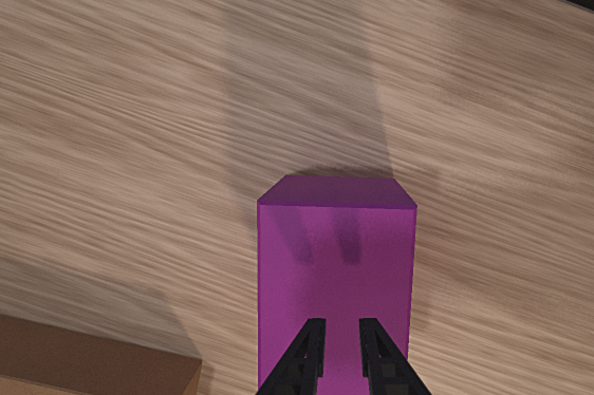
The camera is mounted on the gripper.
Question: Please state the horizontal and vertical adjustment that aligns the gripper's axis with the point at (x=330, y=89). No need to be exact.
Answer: Left: 1 cm / up: 7 cm.

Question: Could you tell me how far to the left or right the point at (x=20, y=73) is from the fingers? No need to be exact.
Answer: Left: 15 cm.

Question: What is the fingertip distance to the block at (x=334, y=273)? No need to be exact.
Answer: 2 cm.

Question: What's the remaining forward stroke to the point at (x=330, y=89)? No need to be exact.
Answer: 8 cm.

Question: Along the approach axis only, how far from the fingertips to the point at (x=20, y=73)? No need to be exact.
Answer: 8 cm.

